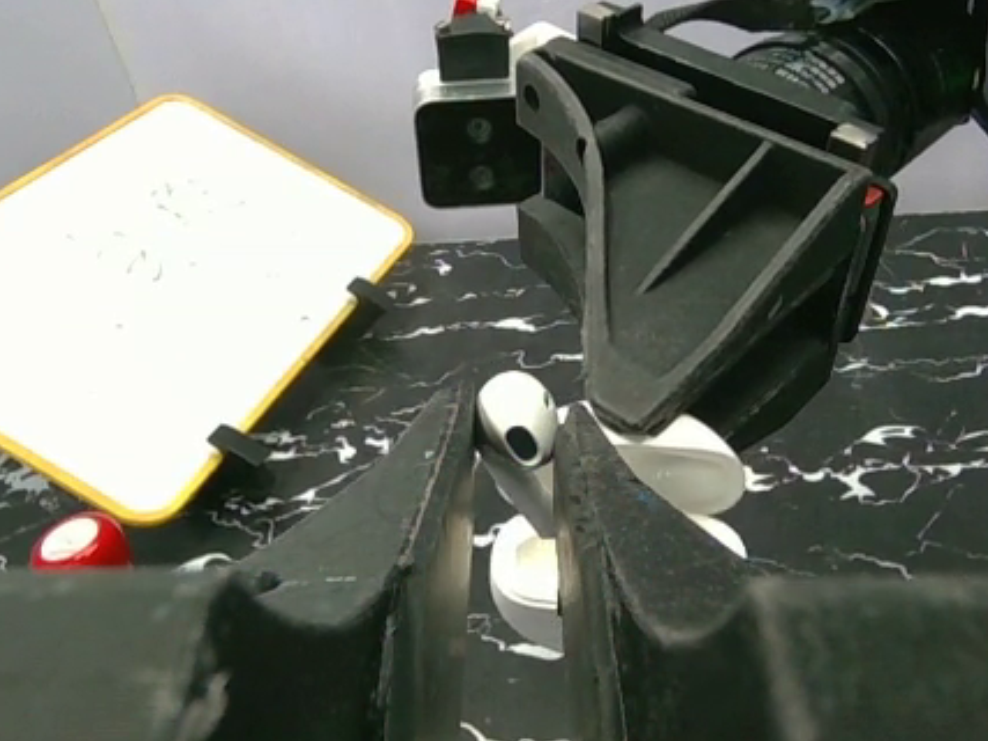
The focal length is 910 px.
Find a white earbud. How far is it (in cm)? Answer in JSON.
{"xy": [519, 411], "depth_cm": 13.7}
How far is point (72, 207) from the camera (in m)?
0.551
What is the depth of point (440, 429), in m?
0.128
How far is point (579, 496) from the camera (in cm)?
10.1
